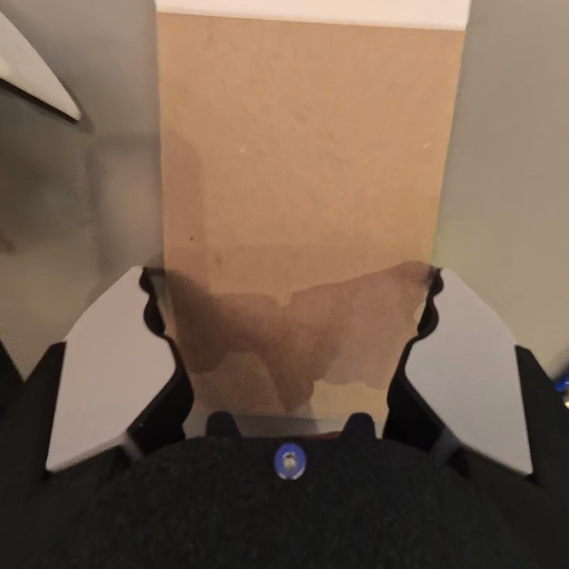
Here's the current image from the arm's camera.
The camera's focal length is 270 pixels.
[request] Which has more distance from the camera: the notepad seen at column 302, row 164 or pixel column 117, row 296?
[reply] The notepad seen at column 302, row 164
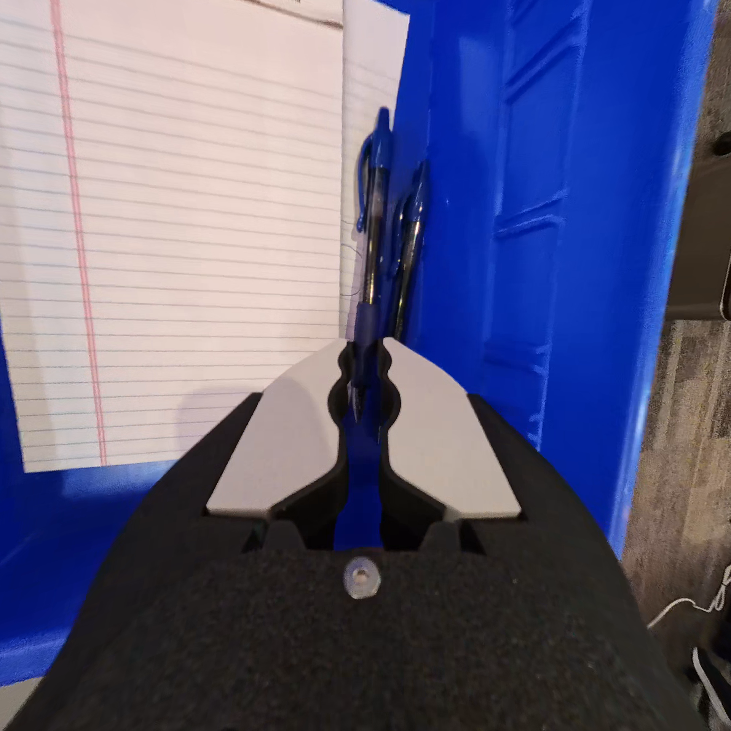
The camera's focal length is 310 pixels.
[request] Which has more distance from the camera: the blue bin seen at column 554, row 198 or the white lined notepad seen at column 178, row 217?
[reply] The white lined notepad
